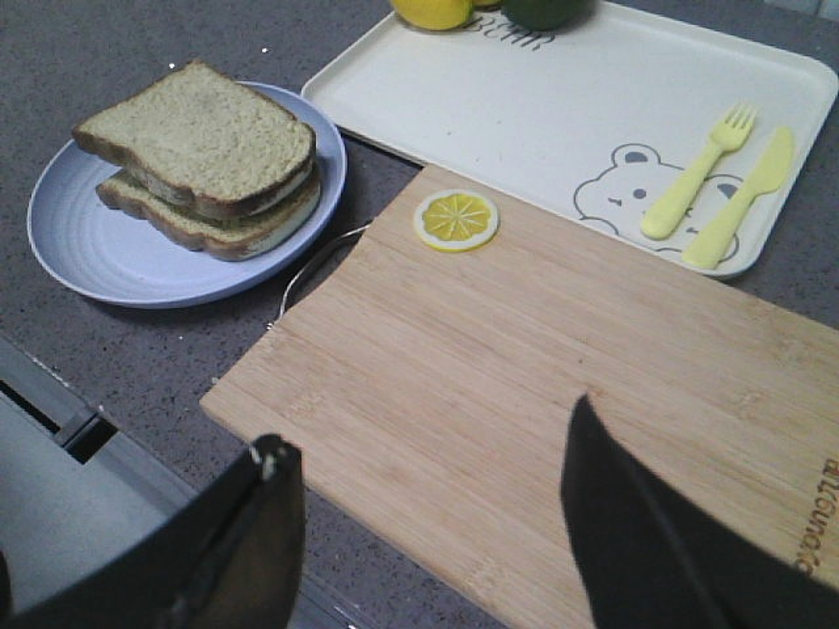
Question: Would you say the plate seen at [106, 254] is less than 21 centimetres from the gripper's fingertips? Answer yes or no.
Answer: no

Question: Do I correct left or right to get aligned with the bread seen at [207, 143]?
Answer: left

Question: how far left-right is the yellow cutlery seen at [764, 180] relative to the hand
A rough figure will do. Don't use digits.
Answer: right by twenty-four centimetres

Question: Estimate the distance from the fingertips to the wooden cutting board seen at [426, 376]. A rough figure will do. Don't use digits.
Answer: twenty-six centimetres

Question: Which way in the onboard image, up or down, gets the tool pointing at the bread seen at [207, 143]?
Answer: up

